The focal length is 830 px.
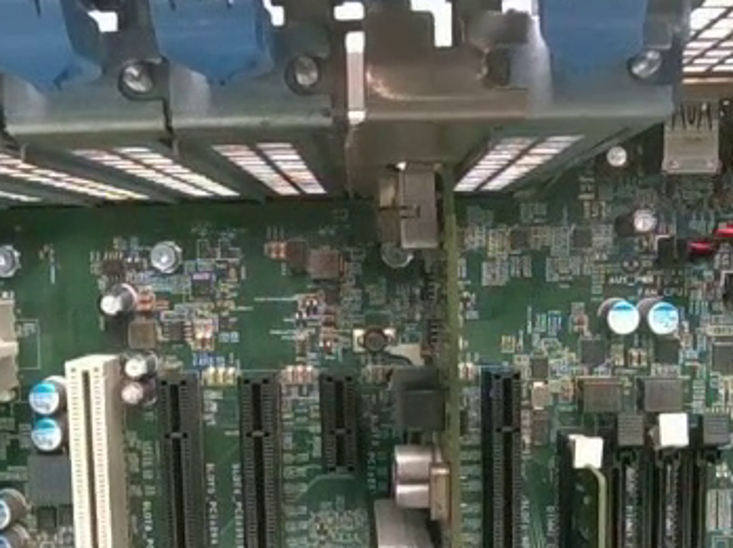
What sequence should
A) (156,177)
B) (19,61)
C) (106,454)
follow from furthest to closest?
(106,454)
(156,177)
(19,61)

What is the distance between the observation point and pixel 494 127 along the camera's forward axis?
108 mm

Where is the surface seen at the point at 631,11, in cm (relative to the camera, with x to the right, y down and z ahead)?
(2.8, -2.7, 8.8)

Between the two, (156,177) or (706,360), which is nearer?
(156,177)

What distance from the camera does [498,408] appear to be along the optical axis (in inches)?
7.91

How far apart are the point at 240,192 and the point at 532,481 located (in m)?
0.10

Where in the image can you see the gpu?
(416, 546)

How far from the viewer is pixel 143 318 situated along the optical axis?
0.21 metres

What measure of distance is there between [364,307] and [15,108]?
0.12 metres

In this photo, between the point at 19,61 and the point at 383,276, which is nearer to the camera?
the point at 19,61

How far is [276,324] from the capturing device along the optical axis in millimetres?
210

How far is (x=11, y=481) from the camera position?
211mm

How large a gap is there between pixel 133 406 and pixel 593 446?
0.368ft

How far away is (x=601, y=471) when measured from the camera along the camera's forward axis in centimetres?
20.2

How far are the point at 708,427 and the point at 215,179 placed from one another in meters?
0.13

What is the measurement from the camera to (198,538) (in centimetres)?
20.8

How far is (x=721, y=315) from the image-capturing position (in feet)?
0.68

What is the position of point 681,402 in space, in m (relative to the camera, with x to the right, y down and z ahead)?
(0.078, 0.032, 0.202)
